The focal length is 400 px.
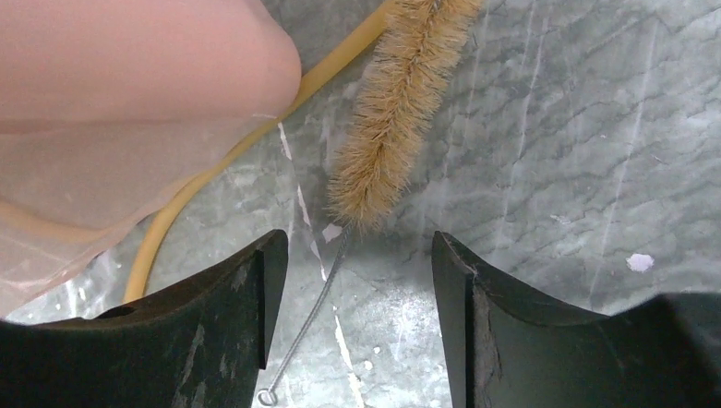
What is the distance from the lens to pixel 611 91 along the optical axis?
125 millimetres

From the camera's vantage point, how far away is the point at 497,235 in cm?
14.6

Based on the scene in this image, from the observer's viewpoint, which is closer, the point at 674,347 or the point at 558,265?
the point at 674,347

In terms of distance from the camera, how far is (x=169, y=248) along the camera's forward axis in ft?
0.622

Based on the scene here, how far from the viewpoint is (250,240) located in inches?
6.94

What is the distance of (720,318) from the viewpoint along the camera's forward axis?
33 mm

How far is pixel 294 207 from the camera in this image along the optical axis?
0.167 meters

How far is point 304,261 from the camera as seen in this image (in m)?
0.171

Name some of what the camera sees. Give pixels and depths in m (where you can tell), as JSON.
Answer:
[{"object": "bristle brush", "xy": [405, 96], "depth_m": 0.143}, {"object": "wire handle", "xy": [320, 300]}]

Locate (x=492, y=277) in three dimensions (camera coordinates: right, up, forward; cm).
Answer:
(3.3, -1.8, 9.8)

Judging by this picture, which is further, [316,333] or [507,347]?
[316,333]

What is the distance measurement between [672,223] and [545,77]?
65 mm

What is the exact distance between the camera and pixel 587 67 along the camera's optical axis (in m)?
0.126

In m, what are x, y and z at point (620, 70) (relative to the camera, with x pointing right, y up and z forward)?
(0.083, 0.043, 0.123)

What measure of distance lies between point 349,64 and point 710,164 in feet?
0.409

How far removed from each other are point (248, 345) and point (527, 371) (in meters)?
0.080

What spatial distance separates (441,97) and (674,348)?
0.116 metres

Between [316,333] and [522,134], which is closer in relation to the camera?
[522,134]
